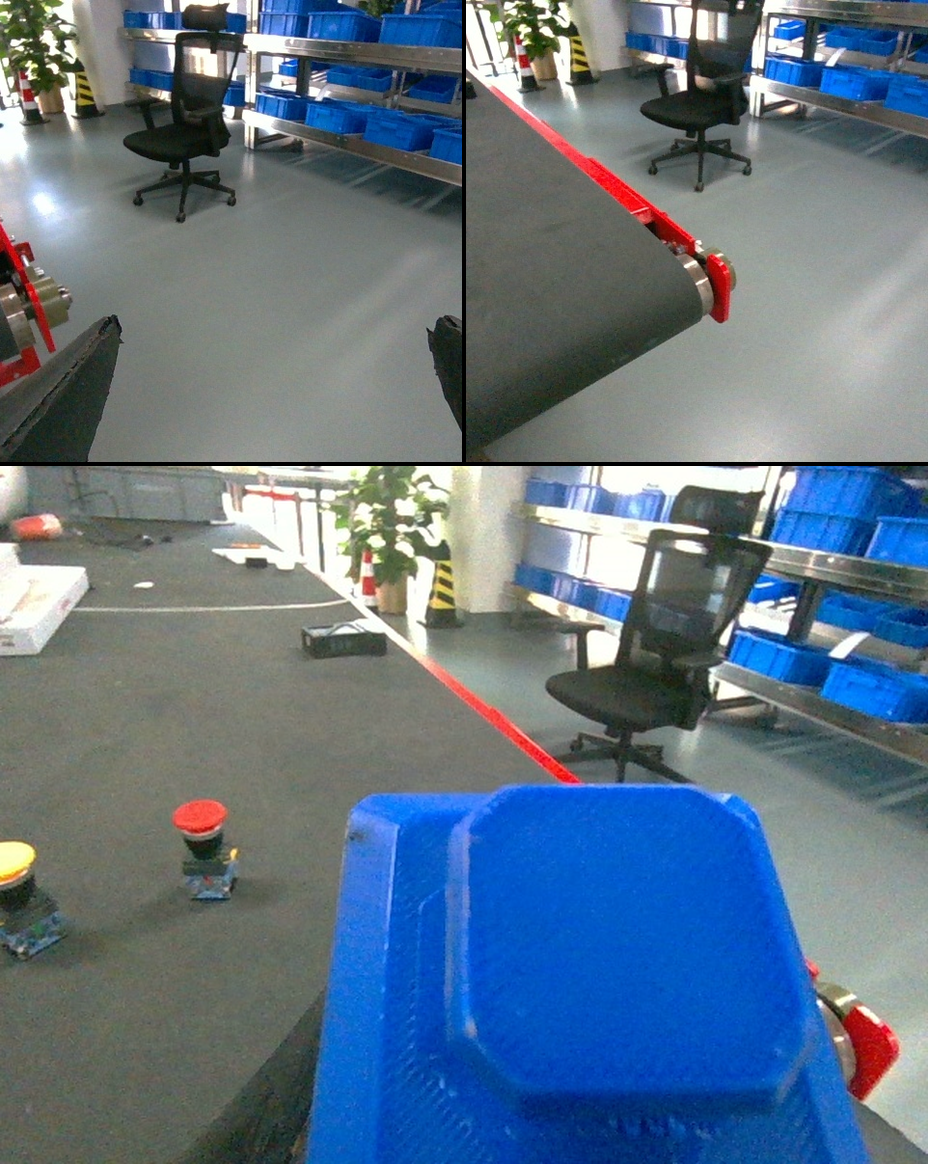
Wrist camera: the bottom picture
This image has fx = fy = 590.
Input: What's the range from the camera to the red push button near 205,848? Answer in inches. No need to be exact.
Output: 18
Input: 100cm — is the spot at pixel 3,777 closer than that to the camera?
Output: yes
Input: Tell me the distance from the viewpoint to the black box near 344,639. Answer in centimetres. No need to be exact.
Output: 108
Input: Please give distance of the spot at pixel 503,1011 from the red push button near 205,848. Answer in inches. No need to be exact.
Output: 18
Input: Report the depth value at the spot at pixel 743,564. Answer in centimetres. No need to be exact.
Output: 210
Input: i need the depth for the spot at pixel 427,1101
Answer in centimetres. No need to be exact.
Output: 6
